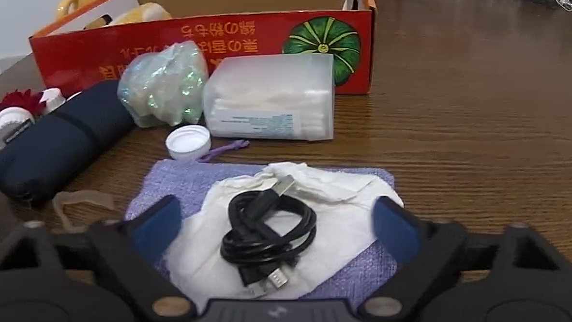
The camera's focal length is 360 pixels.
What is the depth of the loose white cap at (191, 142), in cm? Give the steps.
Actual size ≈ 3.1 cm
Endpoints: (165, 145), (211, 140)
Size in pixels = √((211 − 165)² + (145 − 140)²) = 46 px
Depth = focal length × actual size / size in pixels = 360 × 3.1 / 46 = 24.3 cm
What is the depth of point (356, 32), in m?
0.253
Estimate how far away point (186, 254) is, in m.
0.148
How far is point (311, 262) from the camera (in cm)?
14.5
